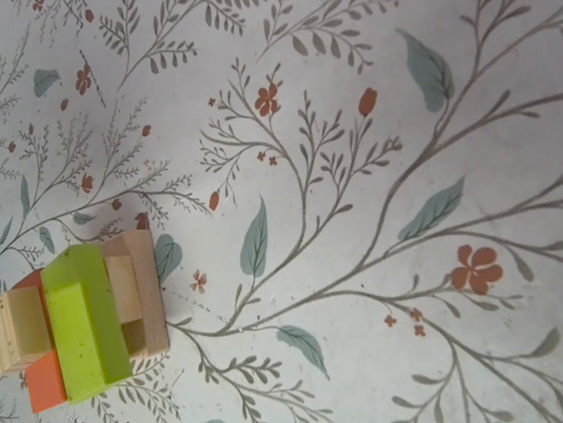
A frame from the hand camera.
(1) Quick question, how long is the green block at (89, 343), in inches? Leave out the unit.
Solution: 2.4
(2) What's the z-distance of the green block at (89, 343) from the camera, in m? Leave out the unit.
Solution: 0.187
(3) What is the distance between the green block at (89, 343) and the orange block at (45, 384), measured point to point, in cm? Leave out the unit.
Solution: 4.2
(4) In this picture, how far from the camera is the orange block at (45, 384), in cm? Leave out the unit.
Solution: 20.5
